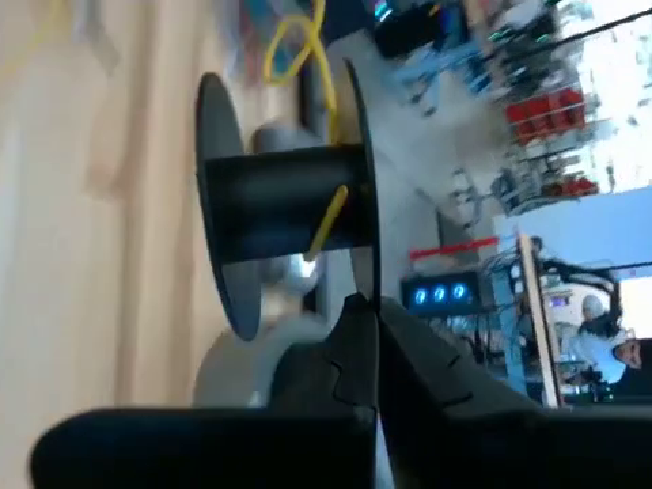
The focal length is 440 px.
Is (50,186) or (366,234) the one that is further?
(50,186)

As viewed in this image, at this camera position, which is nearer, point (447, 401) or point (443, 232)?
point (447, 401)

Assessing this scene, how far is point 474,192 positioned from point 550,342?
2233mm

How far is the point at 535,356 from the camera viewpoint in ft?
9.067

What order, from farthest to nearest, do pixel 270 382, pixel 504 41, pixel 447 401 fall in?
pixel 504 41 > pixel 270 382 > pixel 447 401

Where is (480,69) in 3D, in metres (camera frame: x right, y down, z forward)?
(1.126, -1.276, 3.178)

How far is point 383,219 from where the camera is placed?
2.762 metres

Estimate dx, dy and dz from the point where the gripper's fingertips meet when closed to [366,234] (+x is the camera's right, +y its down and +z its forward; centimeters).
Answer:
(-0.1, -2.1, 0.8)

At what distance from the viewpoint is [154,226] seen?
0.995ft

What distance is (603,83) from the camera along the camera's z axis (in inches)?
161.06

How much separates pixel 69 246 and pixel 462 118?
206.08 inches

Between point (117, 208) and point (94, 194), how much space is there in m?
0.017

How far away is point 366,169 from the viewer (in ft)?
0.369

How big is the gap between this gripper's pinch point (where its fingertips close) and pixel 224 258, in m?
0.043

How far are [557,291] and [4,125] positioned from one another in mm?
3261

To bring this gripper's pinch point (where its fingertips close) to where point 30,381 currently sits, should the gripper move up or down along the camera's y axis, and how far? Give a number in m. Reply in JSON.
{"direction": "down", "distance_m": 0.051}

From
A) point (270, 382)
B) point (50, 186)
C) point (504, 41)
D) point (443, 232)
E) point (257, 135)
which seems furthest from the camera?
point (443, 232)

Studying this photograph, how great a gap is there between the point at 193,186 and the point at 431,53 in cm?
337.7

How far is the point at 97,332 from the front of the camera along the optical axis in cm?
25.6

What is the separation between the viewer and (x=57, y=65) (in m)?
0.262

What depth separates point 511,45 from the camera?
2997 mm

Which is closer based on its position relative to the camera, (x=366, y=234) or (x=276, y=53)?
(x=366, y=234)

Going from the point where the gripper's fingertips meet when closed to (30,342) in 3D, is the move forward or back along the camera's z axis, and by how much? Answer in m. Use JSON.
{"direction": "forward", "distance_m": 0.115}

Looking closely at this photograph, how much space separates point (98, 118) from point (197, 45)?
13.4 cm

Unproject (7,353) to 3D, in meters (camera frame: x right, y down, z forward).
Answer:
(-0.156, 0.054, 0.215)

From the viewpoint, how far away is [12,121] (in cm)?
23.5

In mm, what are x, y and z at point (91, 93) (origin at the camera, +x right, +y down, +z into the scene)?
(-149, -97, 279)
